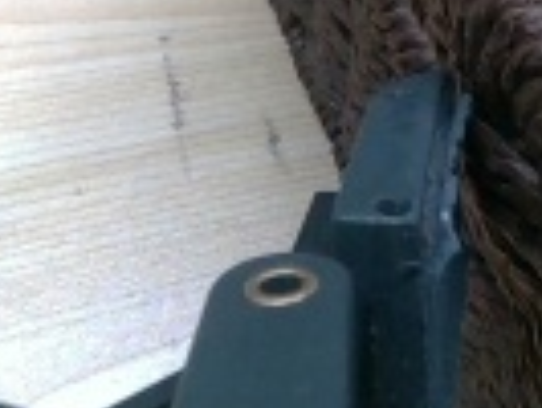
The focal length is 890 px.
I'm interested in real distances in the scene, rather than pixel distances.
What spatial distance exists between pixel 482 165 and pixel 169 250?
0.12 meters

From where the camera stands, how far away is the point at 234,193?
8.41 inches

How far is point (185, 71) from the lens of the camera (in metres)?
0.23

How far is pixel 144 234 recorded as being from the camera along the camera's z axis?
0.21 metres

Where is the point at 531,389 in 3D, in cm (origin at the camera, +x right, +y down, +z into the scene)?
(3.1, 2.2, 10.5)

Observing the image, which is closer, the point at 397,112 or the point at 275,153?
the point at 397,112

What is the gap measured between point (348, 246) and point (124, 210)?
143 millimetres

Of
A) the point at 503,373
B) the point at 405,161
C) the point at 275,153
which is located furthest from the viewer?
the point at 275,153

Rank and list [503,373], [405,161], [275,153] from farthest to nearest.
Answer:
[275,153] > [503,373] > [405,161]

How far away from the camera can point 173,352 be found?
19.7 centimetres

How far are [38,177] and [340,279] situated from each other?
158mm

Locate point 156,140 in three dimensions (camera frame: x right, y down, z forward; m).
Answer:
(-0.026, -0.015, 0.222)

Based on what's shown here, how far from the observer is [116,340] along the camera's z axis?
0.20m

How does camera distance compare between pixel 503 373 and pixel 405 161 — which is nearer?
pixel 405 161

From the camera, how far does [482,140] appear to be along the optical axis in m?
0.10

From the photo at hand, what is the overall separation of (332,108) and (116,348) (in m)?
0.07

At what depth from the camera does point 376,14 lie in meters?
0.14

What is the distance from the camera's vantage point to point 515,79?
0.274ft

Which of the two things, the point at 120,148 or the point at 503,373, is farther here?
the point at 120,148

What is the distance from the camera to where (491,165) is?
9.4cm

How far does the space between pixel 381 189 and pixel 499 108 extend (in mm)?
20

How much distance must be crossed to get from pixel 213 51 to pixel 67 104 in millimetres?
37

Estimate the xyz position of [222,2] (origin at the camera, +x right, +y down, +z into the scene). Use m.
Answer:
(-0.013, -0.054, 0.240)
